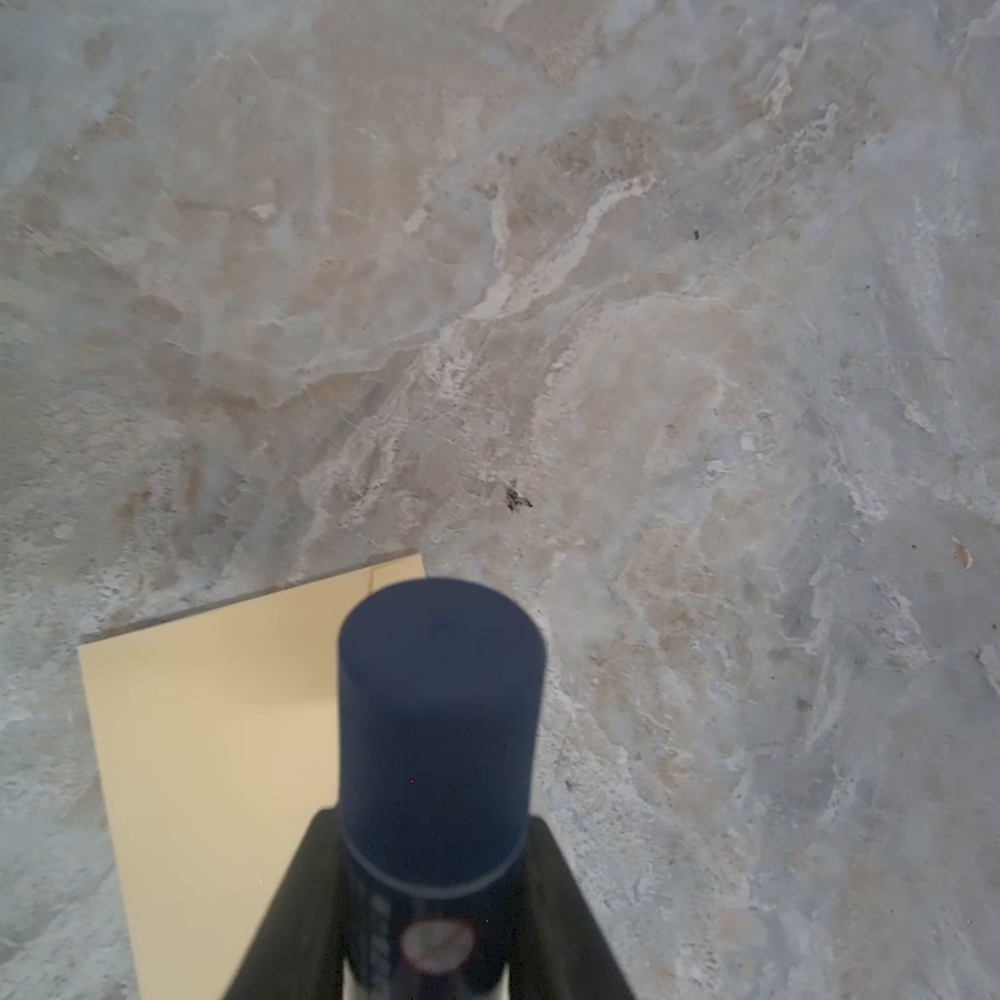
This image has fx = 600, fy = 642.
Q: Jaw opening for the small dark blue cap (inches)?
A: 0.9
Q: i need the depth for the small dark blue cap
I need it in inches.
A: 2.8
